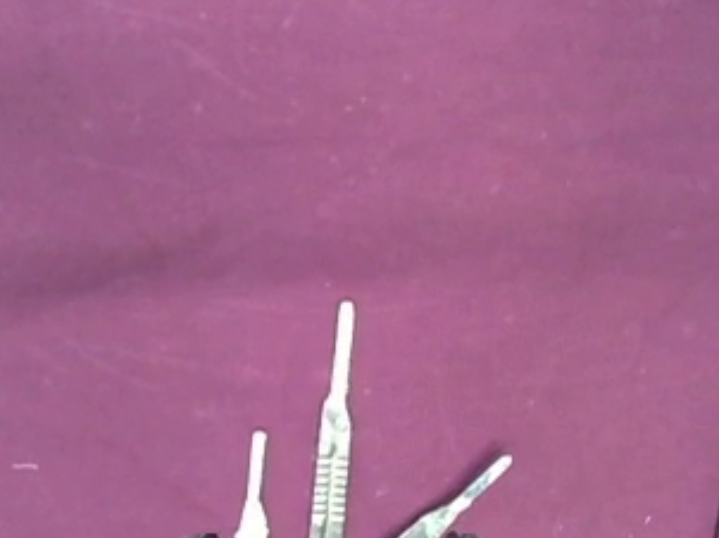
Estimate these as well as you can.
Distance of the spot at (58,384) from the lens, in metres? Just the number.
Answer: 0.256
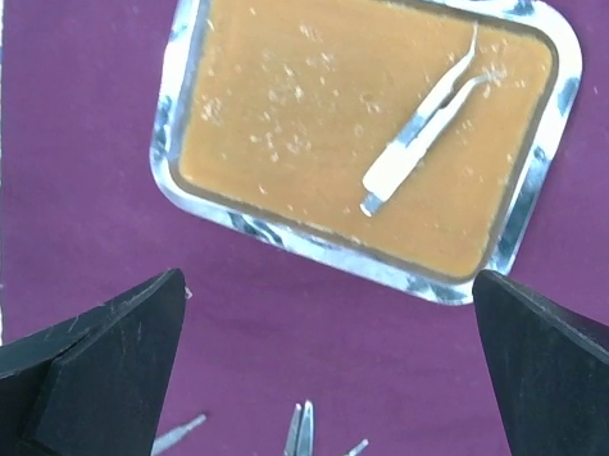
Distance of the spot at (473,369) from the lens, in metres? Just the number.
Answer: 0.339
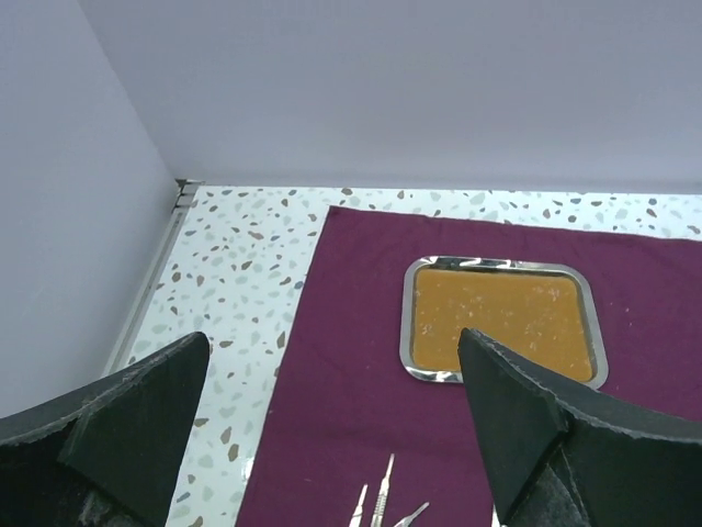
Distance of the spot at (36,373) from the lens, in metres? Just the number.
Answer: 0.517
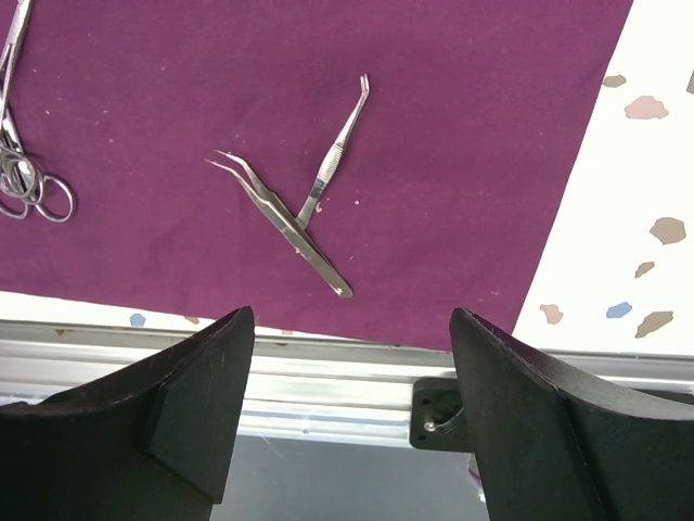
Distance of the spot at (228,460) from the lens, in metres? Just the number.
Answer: 0.121
